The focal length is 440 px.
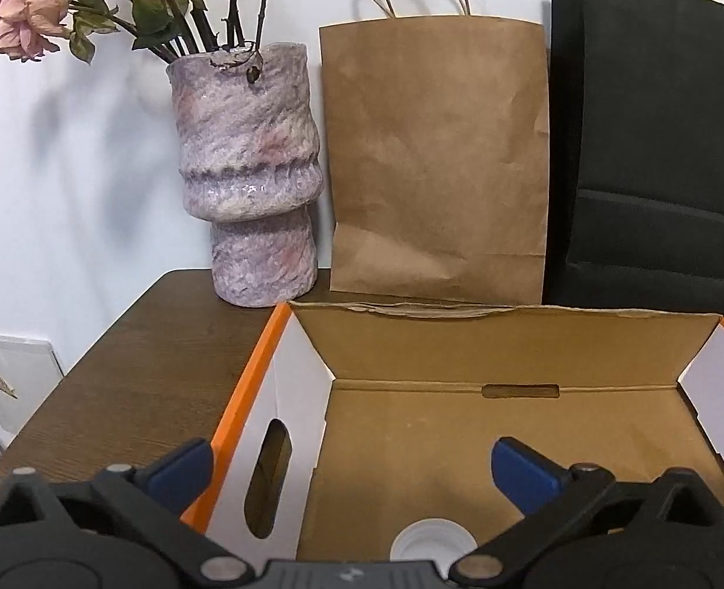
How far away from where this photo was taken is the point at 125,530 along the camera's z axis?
0.220 ft

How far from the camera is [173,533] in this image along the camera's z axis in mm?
64

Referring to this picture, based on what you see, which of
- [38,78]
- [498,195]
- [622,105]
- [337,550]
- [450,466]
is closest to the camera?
[337,550]

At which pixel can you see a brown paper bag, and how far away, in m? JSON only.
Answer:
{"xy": [433, 160], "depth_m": 0.367}

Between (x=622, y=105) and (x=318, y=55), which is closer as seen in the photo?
(x=622, y=105)

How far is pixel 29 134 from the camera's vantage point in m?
0.465

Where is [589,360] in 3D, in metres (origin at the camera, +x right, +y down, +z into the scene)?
(0.161, 0.044, 0.277)

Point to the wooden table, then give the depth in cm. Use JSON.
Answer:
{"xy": [135, 365], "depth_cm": 33.8}

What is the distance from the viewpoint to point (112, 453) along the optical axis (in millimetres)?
249

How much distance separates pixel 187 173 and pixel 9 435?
1.078m

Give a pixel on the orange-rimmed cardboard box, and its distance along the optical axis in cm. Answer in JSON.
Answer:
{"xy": [252, 388], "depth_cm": 20.4}

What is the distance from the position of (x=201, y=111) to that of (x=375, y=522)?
317 mm

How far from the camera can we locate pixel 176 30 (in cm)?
29.0

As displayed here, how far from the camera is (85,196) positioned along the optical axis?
505 millimetres

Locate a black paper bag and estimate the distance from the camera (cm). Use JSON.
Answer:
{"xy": [673, 166], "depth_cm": 28.8}

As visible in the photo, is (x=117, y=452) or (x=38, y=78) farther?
(x=38, y=78)

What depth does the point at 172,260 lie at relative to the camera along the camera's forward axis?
532mm

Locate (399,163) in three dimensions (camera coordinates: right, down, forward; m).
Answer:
(0.033, -0.117, 0.380)

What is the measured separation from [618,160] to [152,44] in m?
0.388

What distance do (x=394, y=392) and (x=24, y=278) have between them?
677mm

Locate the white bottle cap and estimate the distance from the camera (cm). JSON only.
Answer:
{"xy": [433, 541], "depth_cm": 17.7}

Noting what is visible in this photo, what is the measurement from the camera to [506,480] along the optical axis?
121 millimetres
